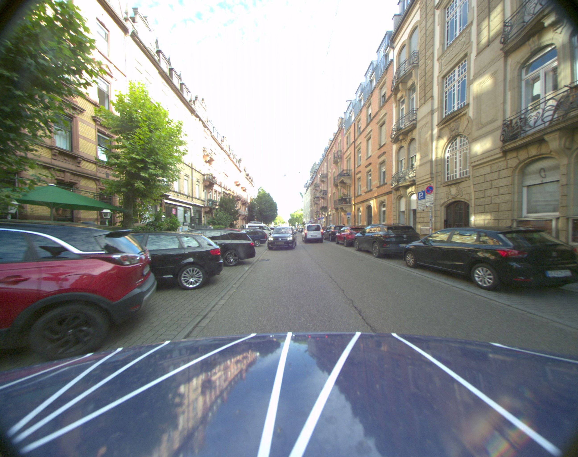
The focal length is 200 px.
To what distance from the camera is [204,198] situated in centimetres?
2870

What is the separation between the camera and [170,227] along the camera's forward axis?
14235 millimetres

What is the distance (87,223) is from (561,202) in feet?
68.6

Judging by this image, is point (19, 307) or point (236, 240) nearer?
point (19, 307)

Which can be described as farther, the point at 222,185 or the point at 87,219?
the point at 222,185

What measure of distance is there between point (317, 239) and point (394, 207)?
22.7 ft

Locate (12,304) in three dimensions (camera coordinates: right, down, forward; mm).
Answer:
(-2814, 744, 2058)

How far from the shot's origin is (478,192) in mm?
8582

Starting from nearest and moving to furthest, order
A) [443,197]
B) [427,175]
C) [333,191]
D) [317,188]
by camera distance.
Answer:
[443,197]
[427,175]
[333,191]
[317,188]

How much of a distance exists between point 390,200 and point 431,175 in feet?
15.8

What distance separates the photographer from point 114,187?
34.2ft

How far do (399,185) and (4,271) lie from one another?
15.9 metres

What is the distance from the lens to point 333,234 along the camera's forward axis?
1992 cm

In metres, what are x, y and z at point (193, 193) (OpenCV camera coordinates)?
(-12.09, -4.67, 25.40)

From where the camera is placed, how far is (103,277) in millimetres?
2468

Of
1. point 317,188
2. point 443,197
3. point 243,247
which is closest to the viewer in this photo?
point 243,247

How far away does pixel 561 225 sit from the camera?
6.01 m

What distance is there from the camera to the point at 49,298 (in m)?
2.20

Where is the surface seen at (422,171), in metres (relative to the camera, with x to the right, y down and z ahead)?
(7.79, -3.49, 11.91)

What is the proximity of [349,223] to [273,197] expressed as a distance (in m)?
38.6

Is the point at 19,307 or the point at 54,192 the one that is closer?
the point at 19,307

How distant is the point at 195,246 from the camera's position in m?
5.14

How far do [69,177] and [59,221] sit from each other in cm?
243
